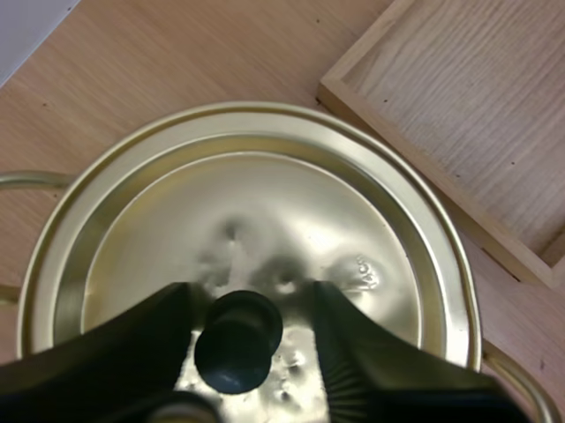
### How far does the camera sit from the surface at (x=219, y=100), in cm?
20.4

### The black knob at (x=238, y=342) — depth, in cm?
10.4

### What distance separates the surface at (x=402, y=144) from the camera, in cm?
17.7

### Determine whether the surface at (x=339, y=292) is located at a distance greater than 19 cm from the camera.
No

